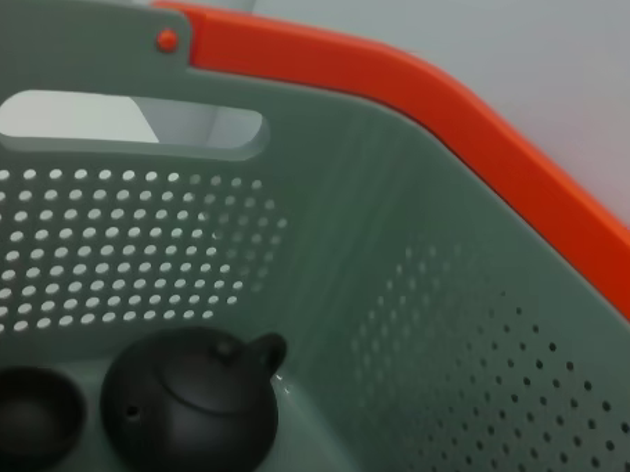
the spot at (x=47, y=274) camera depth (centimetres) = 35.5
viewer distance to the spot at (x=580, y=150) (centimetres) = 34.9
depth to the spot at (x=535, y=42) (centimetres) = 37.6
